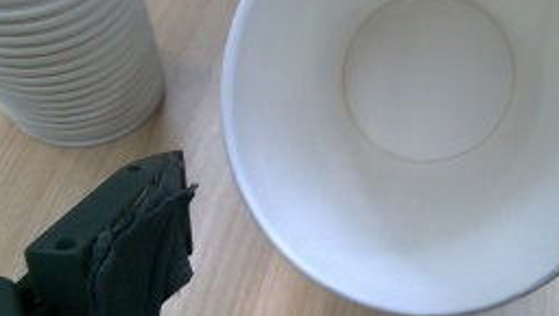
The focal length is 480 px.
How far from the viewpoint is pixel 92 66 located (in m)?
0.188

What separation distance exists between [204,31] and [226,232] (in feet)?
0.374

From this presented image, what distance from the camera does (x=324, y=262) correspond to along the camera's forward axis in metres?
0.090

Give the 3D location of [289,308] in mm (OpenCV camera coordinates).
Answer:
(4, 63, 197)

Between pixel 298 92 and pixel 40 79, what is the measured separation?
121mm

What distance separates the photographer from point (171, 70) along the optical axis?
9.82 inches

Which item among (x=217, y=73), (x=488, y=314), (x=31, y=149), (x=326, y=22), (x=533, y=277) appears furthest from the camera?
(x=217, y=73)

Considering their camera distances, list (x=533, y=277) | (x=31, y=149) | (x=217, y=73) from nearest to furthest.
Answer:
(x=533, y=277), (x=31, y=149), (x=217, y=73)

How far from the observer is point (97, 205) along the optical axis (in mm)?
79

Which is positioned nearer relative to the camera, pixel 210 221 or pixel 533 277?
pixel 533 277

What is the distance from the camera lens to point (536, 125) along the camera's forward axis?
9.7 cm

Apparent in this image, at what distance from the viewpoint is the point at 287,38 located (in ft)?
0.320

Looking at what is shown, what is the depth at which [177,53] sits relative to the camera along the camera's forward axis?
255 millimetres

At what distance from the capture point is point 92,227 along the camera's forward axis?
0.240ft

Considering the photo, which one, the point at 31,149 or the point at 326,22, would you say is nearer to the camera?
the point at 326,22

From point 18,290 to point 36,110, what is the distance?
0.150 metres

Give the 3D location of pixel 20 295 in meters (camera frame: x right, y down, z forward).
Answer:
(-0.036, 0.019, 0.071)

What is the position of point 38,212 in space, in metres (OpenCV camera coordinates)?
(-0.101, 0.023, 0.212)

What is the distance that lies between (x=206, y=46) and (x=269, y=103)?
0.559ft

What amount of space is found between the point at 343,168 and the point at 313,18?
35mm

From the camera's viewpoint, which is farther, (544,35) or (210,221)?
(210,221)

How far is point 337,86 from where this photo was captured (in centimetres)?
11.8

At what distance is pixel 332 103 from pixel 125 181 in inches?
2.10
